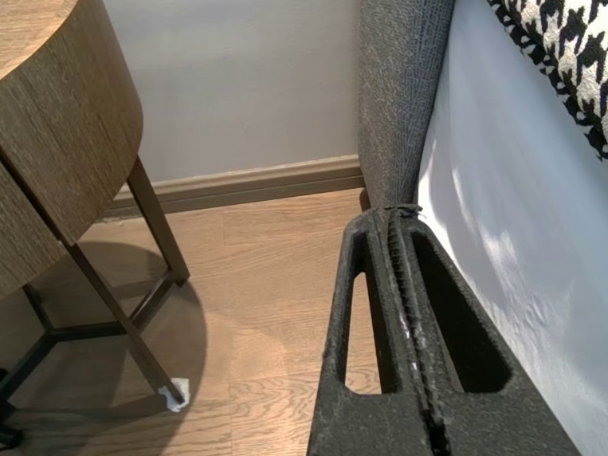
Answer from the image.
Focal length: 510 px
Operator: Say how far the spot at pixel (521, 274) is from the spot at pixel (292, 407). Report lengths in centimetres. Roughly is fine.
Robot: 48 centimeters
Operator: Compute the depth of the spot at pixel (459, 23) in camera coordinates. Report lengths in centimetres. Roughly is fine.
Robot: 40 centimeters
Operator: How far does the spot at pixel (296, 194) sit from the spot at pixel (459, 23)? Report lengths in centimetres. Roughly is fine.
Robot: 67 centimeters
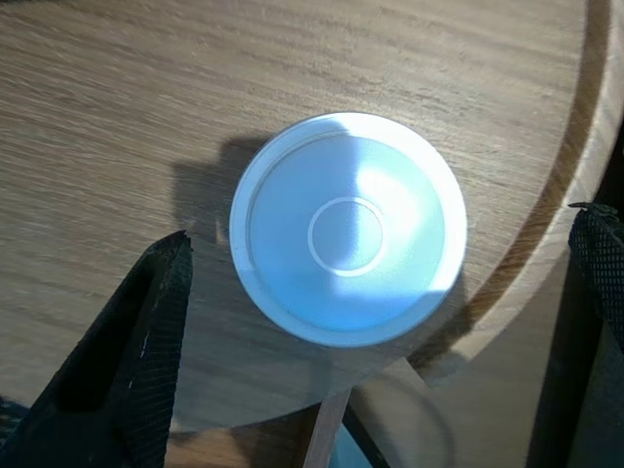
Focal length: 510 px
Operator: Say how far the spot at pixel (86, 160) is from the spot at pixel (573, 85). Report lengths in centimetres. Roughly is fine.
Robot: 22 centimeters
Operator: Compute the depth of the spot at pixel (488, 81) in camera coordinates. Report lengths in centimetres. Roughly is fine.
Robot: 24 centimeters
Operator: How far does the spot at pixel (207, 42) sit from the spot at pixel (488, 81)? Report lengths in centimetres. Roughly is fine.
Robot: 13 centimeters
